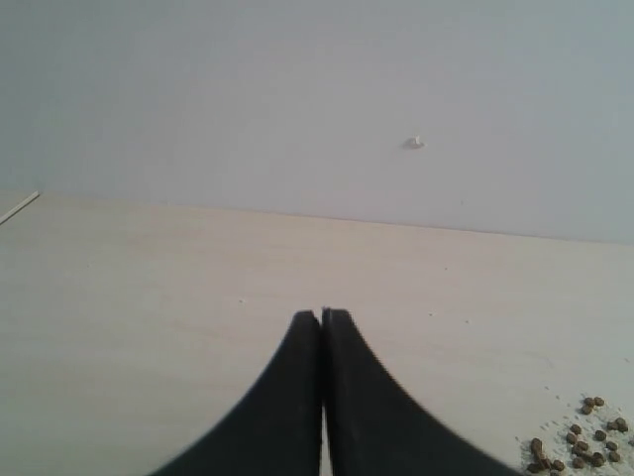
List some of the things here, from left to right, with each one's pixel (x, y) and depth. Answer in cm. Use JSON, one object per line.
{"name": "small brown nut", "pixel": [536, 446], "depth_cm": 37.6}
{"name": "small brown nut", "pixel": [597, 459], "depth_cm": 37.1}

